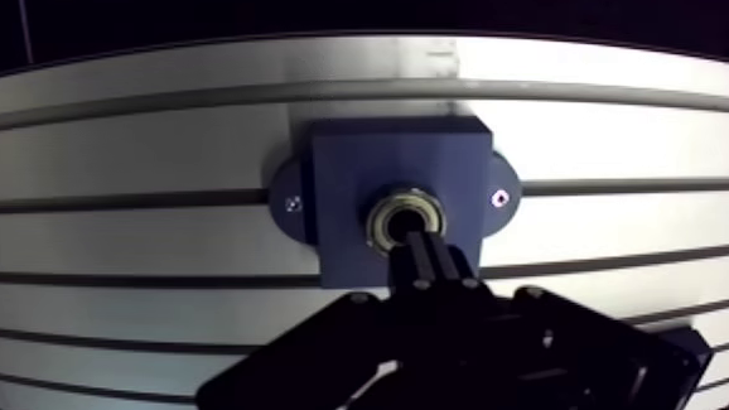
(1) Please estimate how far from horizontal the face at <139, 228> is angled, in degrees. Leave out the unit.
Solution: 0
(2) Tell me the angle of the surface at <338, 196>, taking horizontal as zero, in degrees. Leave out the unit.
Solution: 2
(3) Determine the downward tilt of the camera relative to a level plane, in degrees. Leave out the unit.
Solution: 63
